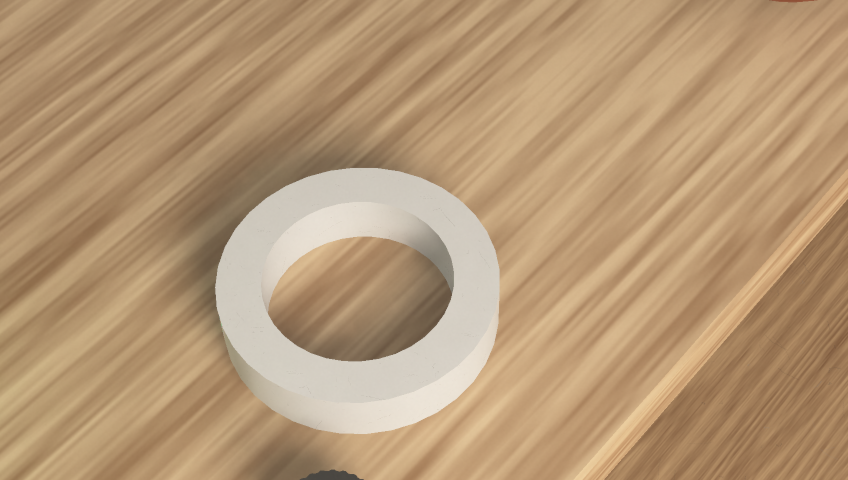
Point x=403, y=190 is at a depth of 59.3 centimetres.
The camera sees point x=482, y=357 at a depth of 56.3 centimetres.
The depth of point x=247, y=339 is 55.2 centimetres.
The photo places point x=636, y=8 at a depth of 68.5 centimetres.
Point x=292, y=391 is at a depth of 53.8 centimetres.
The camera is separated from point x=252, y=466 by 54.7 centimetres.
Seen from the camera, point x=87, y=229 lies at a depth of 61.4 centimetres.
